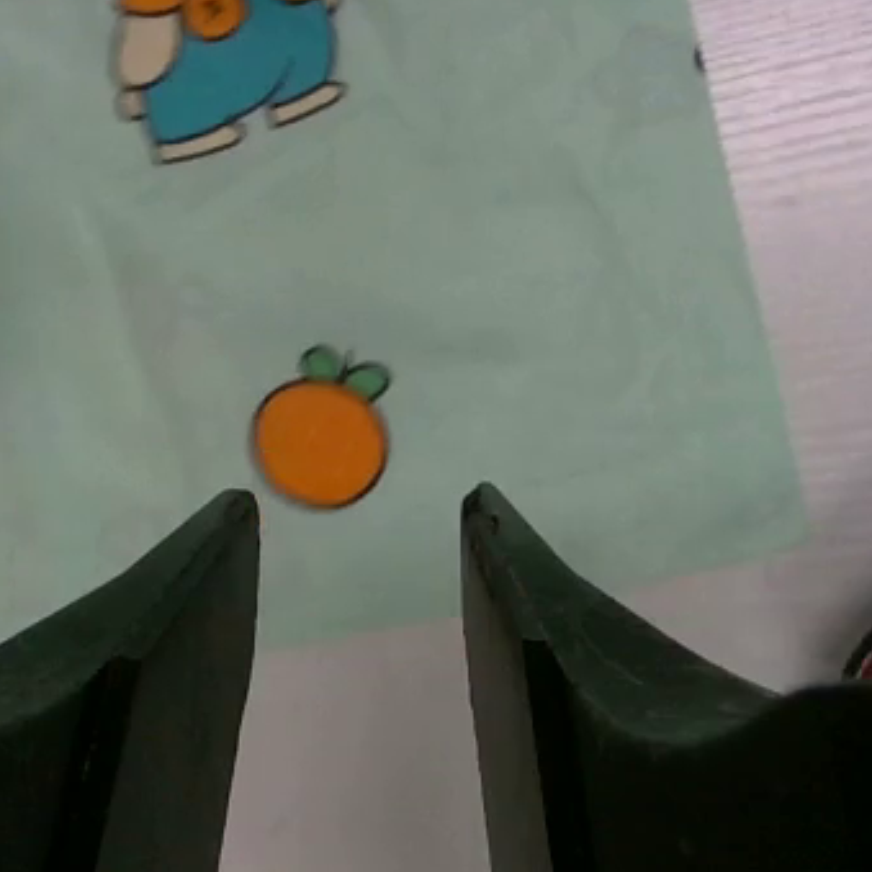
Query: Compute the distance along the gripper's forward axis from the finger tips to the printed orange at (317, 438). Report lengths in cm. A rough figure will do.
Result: Close to 7cm.
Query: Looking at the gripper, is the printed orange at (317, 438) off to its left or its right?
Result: The answer is left.
